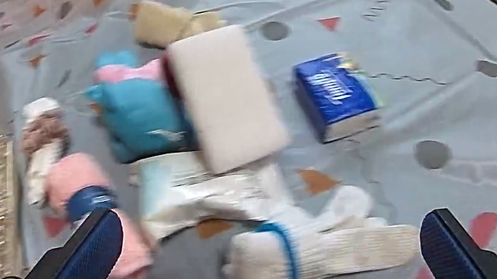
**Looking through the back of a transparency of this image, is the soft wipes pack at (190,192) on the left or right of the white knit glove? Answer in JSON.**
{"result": "right"}

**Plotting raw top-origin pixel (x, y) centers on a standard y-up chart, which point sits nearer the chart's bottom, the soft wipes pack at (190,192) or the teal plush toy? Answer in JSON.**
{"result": "the teal plush toy"}

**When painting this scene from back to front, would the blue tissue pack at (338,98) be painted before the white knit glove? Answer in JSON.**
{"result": "yes"}

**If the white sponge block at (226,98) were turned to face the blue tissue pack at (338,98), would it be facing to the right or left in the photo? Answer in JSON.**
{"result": "right"}

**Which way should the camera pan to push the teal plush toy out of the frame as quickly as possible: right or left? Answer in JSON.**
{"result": "right"}

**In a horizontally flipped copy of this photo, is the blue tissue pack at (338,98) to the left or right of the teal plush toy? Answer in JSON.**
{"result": "left"}

